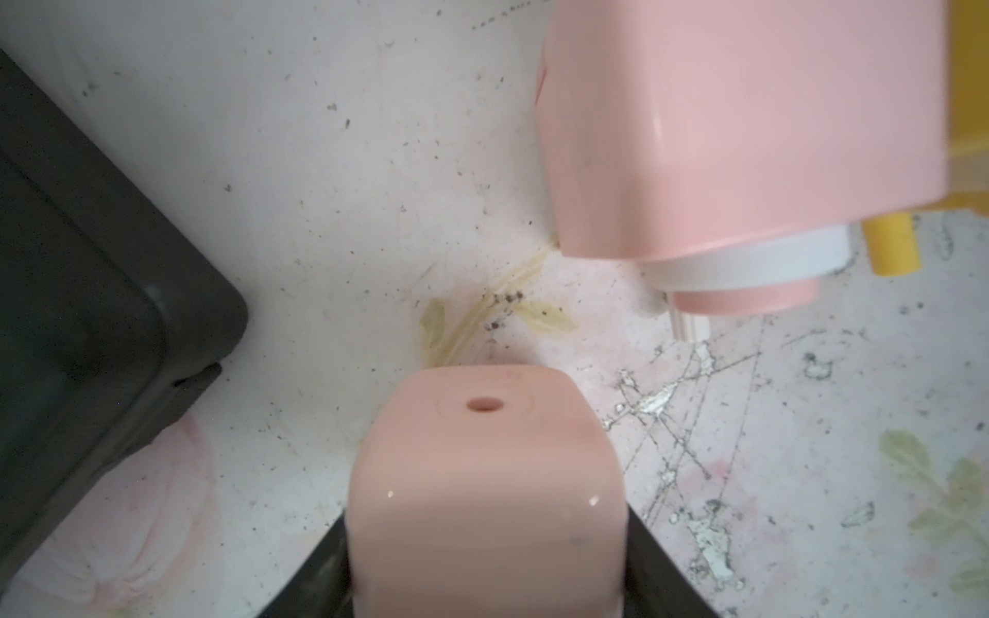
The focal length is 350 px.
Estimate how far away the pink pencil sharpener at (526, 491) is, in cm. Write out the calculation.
True size ≈ 5.0 cm
Opposite edges: (349, 491), (625, 491)
Apparent size = 625 − 349 = 276 px
Distance = focal length × true size / apparent size = 350 × 5.0 / 276 = 6.3 cm
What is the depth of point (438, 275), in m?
0.134
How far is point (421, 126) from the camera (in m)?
0.129
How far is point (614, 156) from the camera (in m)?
0.064
